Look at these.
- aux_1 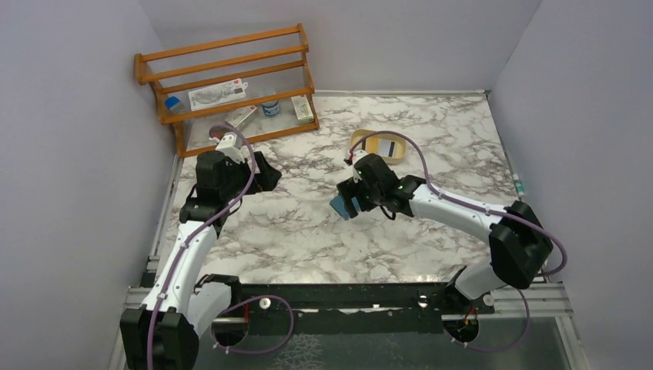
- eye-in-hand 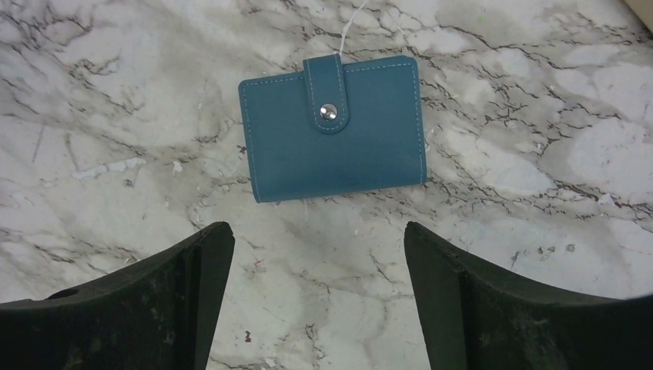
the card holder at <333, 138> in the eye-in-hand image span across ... 10.3cm
